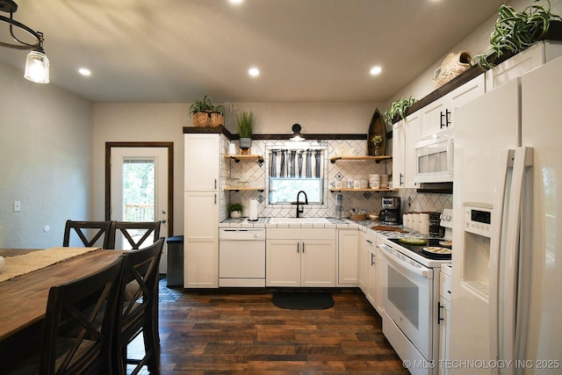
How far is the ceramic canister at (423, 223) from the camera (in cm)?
250.6
